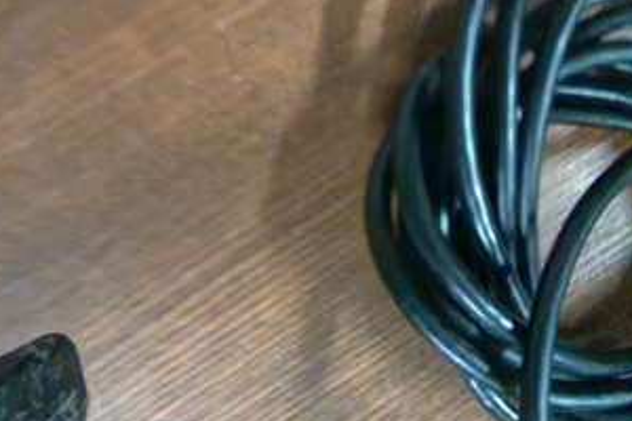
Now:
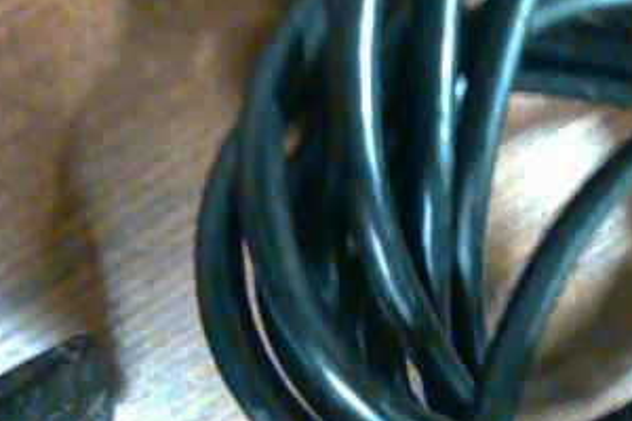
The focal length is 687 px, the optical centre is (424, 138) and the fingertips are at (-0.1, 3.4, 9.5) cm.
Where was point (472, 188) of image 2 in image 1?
[528, 173]
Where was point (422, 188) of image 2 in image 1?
[497, 172]
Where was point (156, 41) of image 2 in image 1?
[335, 91]
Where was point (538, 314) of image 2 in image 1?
[571, 255]
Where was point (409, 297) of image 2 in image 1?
[492, 237]
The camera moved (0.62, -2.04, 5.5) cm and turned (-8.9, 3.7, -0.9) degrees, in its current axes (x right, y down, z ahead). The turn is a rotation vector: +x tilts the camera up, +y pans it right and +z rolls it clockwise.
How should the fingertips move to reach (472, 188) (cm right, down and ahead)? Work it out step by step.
Match in image 1: (528, 173)
Lens distortion: small
With the camera's turn undone = (528, 173) rotated by (8.9, -3.7, 0.9) degrees = (484, 67)
Disparity in y = 67 − 188 = -121 px
Pixels from centre = 67 − 138 = -71 px
Depth = (focal length × move down − pixels from centre × move ahead) ÷ disparity = (687 × (-2.04) − (-71) × 5.5) ÷ (-121) = (-1401.48 − (-390.5)) ÷ (-121) = -1010.98 ÷ (-121) = 8.4 cm
Right of the camera = (x − centre x) × depth ÷ focal length = (472 − 424) × 8.4 ÷ 687 = 0.6 cm
Down from the camera = (y − centre y) × depth ÷ focal length = (188 − 138) × 8.4 ÷ 687 = 0.6 cm
Offset = (right, down, depth) − fingertips = (0.6, 0.6, 8.4) − (-0.1, 3.4, 9.5) = (0.7, -2.8, -1.1) cm
Between the fingers? no
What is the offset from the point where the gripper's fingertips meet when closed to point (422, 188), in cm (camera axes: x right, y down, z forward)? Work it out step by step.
Match in image 1: (497, 172)
Lens distortion: small
With the camera's turn undone = (497, 172) rotated by (8.9, -3.7, 0.9) degrees = (453, 66)
Disparity in y = 66 − 188 = -122 px
Pixels from centre = 66 − 138 = -72 px
Depth = (focal length × move down − pixels from centre × move ahead) ÷ disparity = (687 × (-2.04) − (-72) × 5.5) ÷ (-122) = (-1401.48 − (-396)) ÷ (-122) = -1005.48 ÷ (-122) = 8.2 cm
Right of the camera = (x − centre x) × depth ÷ focal length = (422 − 424) × 8.2 ÷ 687 = 0.0 cm
Down from the camera = (y − centre y) × depth ÷ focal length = (188 − 138) × 8.2 ÷ 687 = 0.6 cm
Offset = (right, down, depth) − fingertips = (0.0, 0.6, 8.2) − (-0.1, 3.4, 9.5) = (0.1, -2.8, -1.3) cm
Between the fingers? no
